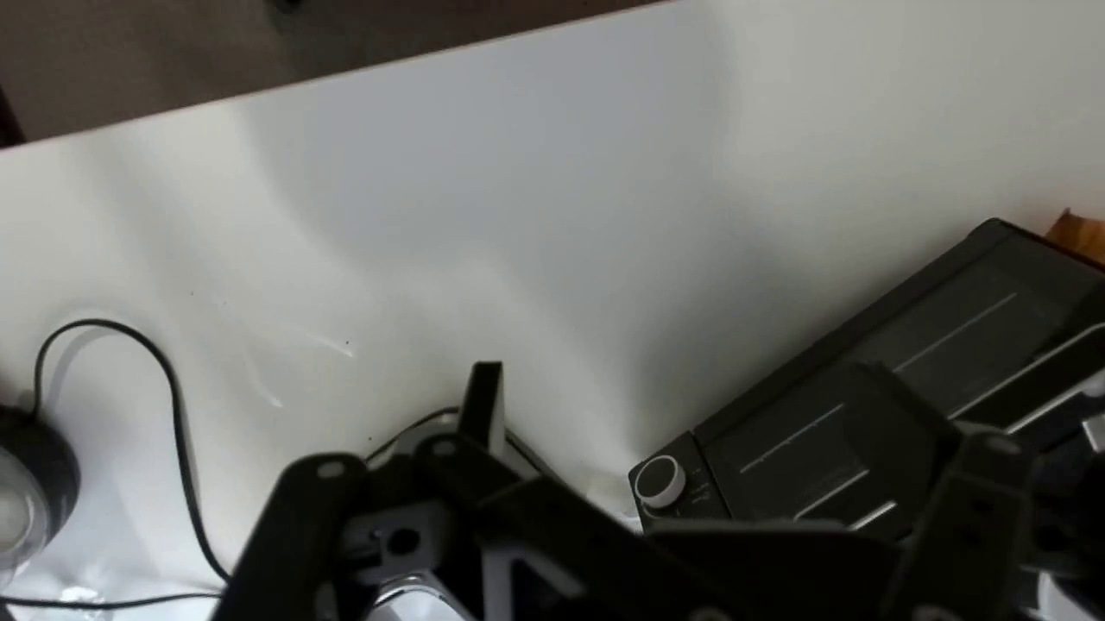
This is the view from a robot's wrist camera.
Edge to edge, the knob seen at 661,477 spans 4 cm.
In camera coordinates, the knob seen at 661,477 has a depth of 51 cm.
